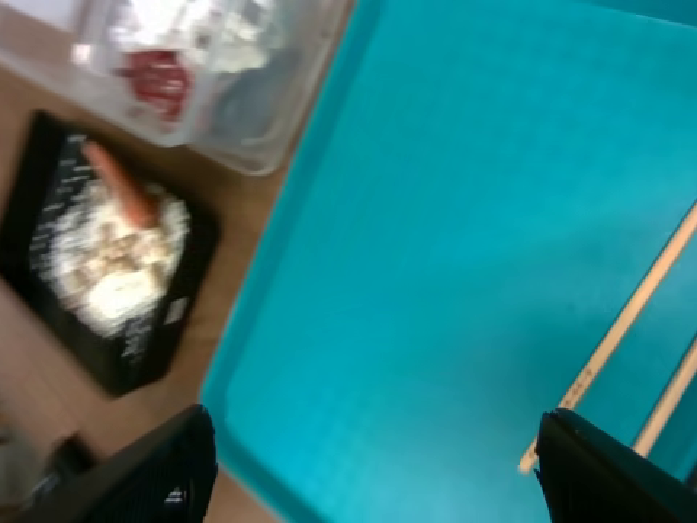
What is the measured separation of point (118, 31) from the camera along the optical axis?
16.48 inches

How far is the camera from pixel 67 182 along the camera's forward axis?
51.5 cm

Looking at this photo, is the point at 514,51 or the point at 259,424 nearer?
the point at 514,51

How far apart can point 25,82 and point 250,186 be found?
0.380 meters

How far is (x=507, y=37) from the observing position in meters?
0.292

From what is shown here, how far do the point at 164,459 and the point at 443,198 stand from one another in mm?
262

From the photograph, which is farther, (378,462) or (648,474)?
(378,462)

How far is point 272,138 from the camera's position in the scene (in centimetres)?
38.3

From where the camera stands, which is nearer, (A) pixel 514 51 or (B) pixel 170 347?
(A) pixel 514 51

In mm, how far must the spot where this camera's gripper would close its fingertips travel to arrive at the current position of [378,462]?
253

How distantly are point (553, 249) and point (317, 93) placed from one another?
21.0 cm

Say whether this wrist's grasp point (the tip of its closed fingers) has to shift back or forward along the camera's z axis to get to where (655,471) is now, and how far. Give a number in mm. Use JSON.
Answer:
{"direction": "back", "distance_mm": 31}

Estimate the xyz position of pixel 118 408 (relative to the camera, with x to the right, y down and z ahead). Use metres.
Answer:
(-0.221, 0.142, 0.465)

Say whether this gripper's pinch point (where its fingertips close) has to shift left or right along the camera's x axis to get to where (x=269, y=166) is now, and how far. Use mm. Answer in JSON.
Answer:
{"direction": "left", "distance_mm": 69}

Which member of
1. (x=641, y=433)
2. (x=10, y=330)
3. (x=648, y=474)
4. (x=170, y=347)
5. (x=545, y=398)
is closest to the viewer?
(x=648, y=474)

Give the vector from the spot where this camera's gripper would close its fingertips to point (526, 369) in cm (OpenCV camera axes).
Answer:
(10.2, 3.1, 18.3)

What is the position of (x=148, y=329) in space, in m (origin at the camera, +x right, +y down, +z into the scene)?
(-0.166, 0.056, 0.402)

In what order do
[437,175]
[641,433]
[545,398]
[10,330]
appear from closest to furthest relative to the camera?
[641,433] < [545,398] < [437,175] < [10,330]

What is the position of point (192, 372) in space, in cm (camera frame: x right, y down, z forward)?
(-13.5, 9.7, 41.9)

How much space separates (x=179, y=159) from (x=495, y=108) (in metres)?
0.287

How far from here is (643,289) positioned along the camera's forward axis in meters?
0.246

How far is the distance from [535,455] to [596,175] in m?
0.168

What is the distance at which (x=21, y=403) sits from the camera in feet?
1.806

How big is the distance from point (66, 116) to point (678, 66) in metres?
0.566

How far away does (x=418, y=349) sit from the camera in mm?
314

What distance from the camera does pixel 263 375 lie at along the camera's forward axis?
1.240 ft

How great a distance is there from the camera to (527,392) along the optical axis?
27.7 cm
